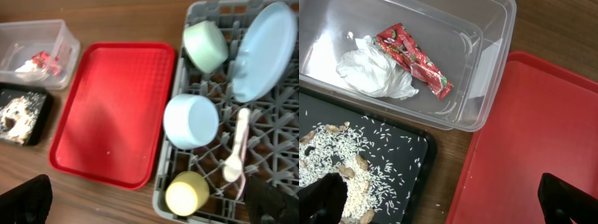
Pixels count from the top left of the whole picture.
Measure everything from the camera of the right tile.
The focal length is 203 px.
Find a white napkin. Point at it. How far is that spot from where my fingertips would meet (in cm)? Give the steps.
Where the fingertips would meet: pixel (440, 183), depth ≈ 9.5 cm
White napkin: pixel (374, 75), depth ≈ 27.8 cm
Ahead = object depth - fingertip depth = 27.8 - 9.5 = 18.3 cm
Right of the fingertips ≈ -9.2 cm
Down from the fingertips ≈ -8.6 cm
Straight-line distance = √(ahead² + right² + down²) = √(18.3² + (-9.2)² + (-8.6)²) = 22.2 cm
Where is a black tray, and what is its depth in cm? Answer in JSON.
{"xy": [399, 149], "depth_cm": 31.7}
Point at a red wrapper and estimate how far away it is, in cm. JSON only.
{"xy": [414, 59], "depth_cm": 31.8}
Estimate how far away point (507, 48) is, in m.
0.251
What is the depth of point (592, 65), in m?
0.392
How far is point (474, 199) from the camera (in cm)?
33.2
